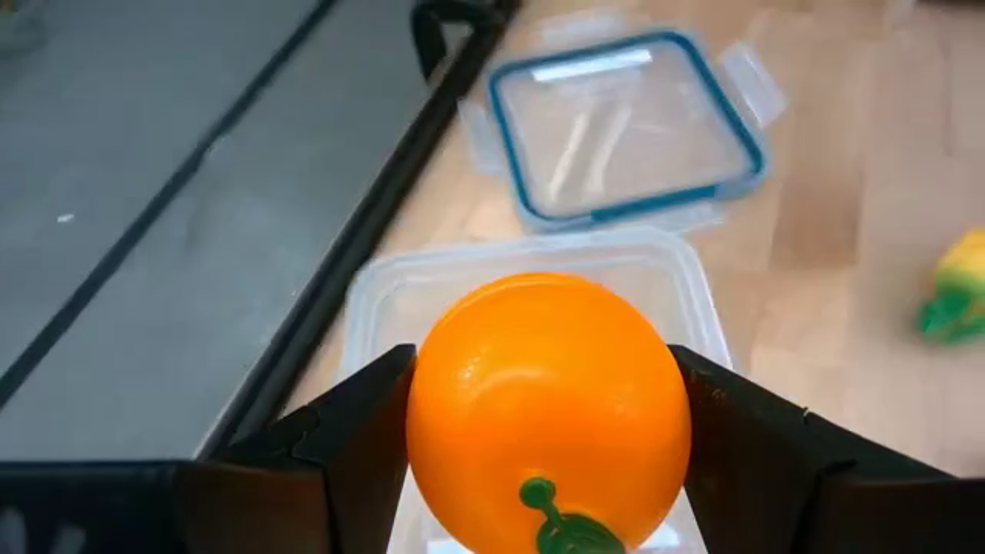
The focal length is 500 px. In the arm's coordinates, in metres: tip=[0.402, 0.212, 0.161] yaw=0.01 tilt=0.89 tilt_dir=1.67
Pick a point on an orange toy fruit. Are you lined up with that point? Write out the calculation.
Orange toy fruit: pixel (548, 403)
Spot straight below the gripper: (543, 369)
Offset right in the image: about 0.001 m
Offset up in the image: about -0.017 m
Image right, in the arm's axes = (cos(yaw), sin(yaw)) = (cos(0.01), sin(0.01)) = (1.000, 0.010)
Image up, in the arm's axes = (-sin(yaw), cos(yaw)) = (-0.010, 1.000)
Move = offset right * image right + offset up * image up = 0.001 * (1.000, 0.010) + (-0.017) * (-0.010, 1.000) = (0.001, -0.017) m
Goal = tip + move = (0.402, 0.212) + (0.001, -0.017) = (0.403, 0.195) m
Distance to move = sqrt(0.001^2 + (-0.017)^2) = 0.017 m
Lined up (within 0.02 m)? 0.017 < 0.02, so yes
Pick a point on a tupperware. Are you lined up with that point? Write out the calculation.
Tupperware: pixel (385, 293)
Spot straight below the gripper: (543, 369)
Offset right in the image: about -0.081 m
Offset up in the image: about 0.086 m
Image right, in the arm's axes = (cos(yaw), sin(yaw)) = (cos(0.01), sin(0.01)) = (1.000, 0.010)
Image up, in the arm's axes = (-sin(yaw), cos(yaw)) = (-0.010, 1.000)
Move = offset right * image right + offset up * image up = -0.081 * (1.000, 0.010) + 0.086 * (-0.010, 1.000) = (-0.082, 0.085) m
Goal = tip + move = (0.402, 0.212) + (-0.082, 0.085) = (0.320, 0.297) m
Distance to move = sqrt((-0.082)^2 + 0.085^2) = 0.118 m
Lined up (within 0.02 m)? 0.118 >= 0.02, so no
